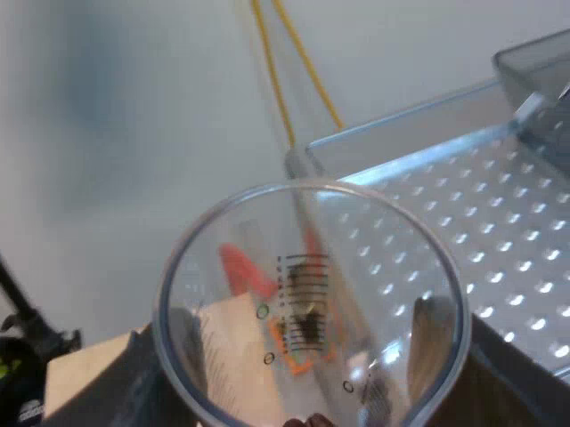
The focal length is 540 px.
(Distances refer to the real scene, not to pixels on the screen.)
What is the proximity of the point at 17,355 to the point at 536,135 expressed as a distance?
4.488 feet

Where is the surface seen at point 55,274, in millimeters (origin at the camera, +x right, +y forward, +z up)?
(-556, 1280, -112)

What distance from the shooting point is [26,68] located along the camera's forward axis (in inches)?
39.30

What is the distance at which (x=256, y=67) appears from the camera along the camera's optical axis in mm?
1121

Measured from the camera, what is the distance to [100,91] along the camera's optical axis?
1060 millimetres

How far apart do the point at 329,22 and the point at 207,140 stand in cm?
35.3

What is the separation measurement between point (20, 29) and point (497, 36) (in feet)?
3.066

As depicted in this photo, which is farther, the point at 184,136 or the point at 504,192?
the point at 184,136

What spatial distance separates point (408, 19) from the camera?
1.096 meters

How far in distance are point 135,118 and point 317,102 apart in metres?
0.379

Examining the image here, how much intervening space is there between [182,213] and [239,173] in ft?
0.548

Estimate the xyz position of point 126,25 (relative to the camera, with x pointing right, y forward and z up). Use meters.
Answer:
(-0.307, 1.011, 0.375)

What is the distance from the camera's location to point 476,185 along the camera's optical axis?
0.364 m

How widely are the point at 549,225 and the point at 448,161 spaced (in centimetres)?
9.1

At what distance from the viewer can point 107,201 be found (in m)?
1.199

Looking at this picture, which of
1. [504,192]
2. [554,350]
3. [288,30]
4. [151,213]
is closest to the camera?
[554,350]

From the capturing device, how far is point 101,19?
3.255 ft

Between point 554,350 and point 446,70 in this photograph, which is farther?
point 446,70

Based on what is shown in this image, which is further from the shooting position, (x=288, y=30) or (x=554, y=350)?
(x=288, y=30)

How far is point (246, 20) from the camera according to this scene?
41.67 inches

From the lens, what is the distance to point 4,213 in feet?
3.775

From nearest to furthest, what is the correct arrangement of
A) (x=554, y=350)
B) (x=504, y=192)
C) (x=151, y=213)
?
1. (x=554, y=350)
2. (x=504, y=192)
3. (x=151, y=213)

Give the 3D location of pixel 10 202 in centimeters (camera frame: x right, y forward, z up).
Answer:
(-58.9, 113.9, 5.2)
